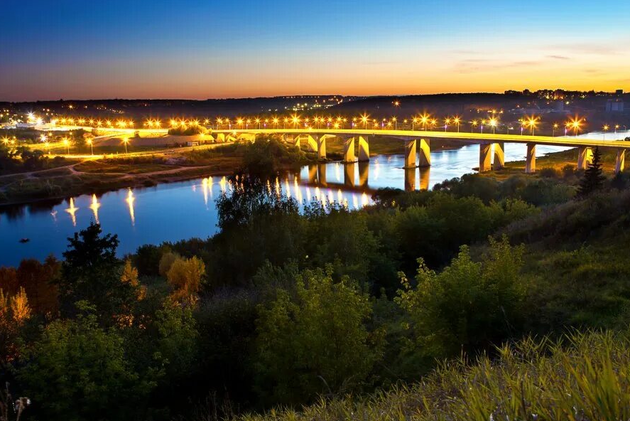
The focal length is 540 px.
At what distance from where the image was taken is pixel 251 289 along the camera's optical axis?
20.5m

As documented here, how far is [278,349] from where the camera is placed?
39.0 ft

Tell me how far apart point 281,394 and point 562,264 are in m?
9.40

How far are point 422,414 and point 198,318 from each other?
14.2 m

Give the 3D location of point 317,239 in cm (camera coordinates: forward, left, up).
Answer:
(2776, -11, -151)

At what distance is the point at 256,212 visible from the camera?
1108 inches

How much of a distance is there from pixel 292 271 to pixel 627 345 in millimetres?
14575

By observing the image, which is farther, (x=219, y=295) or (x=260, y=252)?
(x=260, y=252)

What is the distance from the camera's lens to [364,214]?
104 feet

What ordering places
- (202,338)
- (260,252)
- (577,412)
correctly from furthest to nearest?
(260,252) > (202,338) > (577,412)

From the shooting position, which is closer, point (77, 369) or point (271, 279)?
point (77, 369)

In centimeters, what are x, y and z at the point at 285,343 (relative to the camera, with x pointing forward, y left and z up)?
(1183, 65, -297)

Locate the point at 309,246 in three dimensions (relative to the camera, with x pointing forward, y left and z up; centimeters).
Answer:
(2761, 29, -187)

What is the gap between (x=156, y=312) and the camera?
14.7 metres

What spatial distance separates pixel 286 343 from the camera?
11836 millimetres

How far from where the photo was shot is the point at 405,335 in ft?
45.3

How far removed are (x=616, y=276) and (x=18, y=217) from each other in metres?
64.7

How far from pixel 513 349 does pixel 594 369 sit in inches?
204

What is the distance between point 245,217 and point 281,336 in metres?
16.7

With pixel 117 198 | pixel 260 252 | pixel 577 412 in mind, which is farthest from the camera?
pixel 117 198

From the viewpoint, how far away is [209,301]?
769 inches

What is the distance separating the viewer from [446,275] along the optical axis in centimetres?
1044

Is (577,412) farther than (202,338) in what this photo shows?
No
